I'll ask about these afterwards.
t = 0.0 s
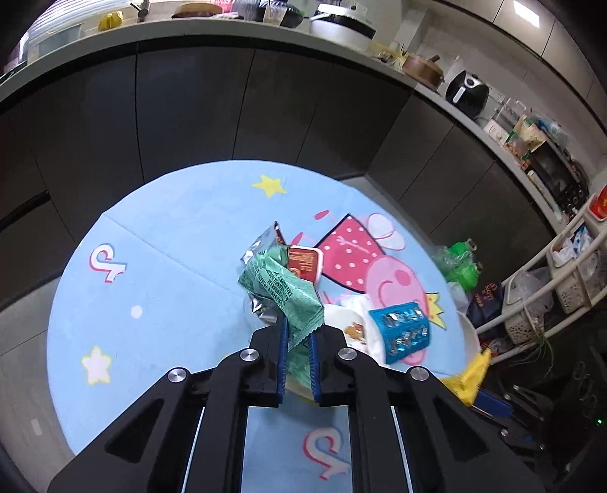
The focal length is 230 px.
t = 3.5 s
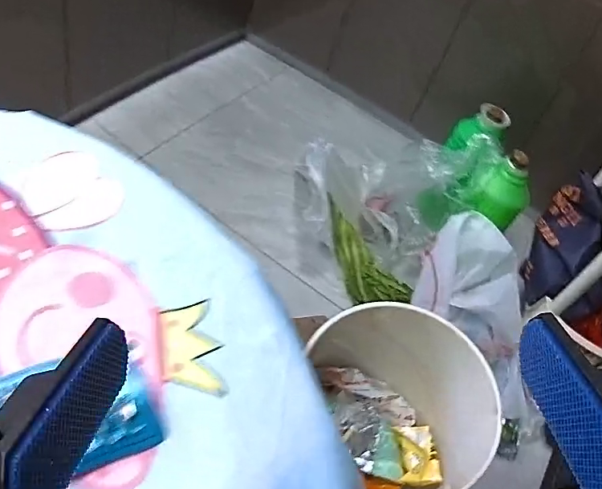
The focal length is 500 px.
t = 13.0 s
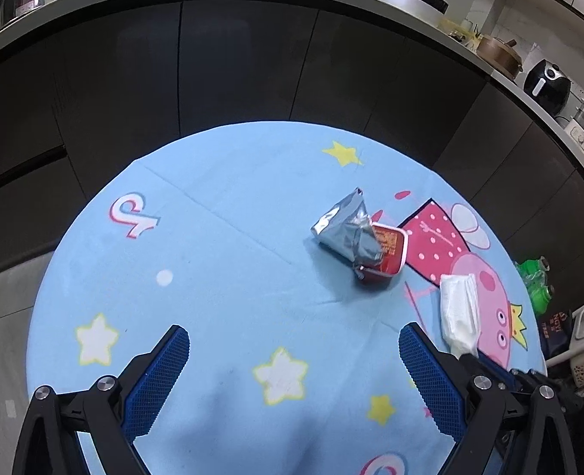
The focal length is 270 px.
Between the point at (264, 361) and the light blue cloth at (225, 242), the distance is 3.8 inches.
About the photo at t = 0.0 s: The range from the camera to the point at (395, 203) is 56.6 inches.
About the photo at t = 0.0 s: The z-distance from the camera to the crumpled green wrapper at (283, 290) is 4.4 inches.
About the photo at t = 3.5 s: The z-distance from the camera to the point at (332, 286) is 41.1 inches.
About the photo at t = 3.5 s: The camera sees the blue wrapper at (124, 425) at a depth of 9.4 inches.
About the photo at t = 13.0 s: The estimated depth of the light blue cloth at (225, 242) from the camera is 8.2 inches.
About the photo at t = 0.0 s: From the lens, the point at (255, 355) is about 3.1 inches away.
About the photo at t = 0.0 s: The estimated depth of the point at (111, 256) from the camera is 7.9 inches.
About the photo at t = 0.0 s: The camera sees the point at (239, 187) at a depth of 12.4 inches.
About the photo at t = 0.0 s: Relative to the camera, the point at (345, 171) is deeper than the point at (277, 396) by 51.5 inches.
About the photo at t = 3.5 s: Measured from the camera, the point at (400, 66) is 50.0 inches away.
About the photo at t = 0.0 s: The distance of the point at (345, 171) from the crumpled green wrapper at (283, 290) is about 55.3 inches.
